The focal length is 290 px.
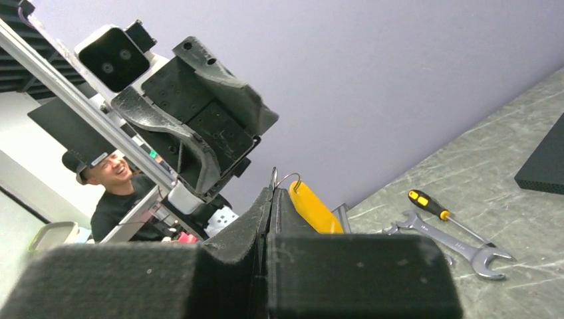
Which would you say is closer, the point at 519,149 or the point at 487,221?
the point at 487,221

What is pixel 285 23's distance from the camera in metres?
0.61

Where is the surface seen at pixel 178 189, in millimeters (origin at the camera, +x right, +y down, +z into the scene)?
(-193, 56, 513)

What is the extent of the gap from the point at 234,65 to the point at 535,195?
59.9 centimetres

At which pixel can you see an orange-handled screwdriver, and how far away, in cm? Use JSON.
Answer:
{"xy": [429, 204], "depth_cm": 53.8}

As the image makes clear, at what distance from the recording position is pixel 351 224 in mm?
695

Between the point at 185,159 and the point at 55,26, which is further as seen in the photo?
the point at 55,26

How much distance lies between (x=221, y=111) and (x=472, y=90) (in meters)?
0.64

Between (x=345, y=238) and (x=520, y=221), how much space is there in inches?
20.38

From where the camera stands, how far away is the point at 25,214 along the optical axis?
2.57 metres

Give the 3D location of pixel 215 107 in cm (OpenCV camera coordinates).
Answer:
(-5.8, -4.1, 23.4)

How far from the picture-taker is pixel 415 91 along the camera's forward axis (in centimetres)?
65.6

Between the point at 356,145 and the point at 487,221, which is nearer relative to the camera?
the point at 487,221

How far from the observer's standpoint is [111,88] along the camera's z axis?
0.769 feet

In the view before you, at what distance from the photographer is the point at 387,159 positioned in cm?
71.9

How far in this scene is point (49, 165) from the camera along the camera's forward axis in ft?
8.62

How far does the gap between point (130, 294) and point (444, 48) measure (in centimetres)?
73.5

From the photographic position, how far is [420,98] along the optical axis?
0.66 m

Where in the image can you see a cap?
(72, 161)
